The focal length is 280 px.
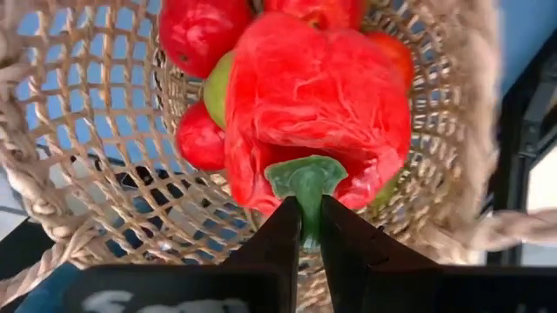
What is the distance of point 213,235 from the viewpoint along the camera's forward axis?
1.048 feet

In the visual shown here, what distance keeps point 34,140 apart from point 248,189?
6.22 inches

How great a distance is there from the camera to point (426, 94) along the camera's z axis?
264 mm

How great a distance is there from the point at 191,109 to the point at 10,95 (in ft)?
0.485

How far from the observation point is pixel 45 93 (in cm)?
18.9

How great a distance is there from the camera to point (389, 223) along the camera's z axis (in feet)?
0.878

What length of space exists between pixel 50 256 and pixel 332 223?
186 millimetres

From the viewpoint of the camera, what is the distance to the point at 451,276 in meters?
0.034

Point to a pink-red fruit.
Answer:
(318, 104)

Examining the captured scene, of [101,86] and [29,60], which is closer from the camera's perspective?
[29,60]

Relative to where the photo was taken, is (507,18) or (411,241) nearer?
(411,241)

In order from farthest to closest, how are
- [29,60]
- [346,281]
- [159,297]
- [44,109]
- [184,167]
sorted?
[184,167], [44,109], [29,60], [346,281], [159,297]

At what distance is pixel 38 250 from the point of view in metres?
1.909

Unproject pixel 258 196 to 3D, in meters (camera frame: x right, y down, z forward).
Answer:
(-0.009, 0.016, 0.116)

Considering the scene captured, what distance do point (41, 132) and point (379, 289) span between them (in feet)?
0.738

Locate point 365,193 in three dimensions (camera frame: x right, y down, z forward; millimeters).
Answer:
(37, 15, 121)

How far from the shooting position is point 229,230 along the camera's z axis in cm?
33.4

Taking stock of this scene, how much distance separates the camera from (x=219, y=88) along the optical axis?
209 millimetres
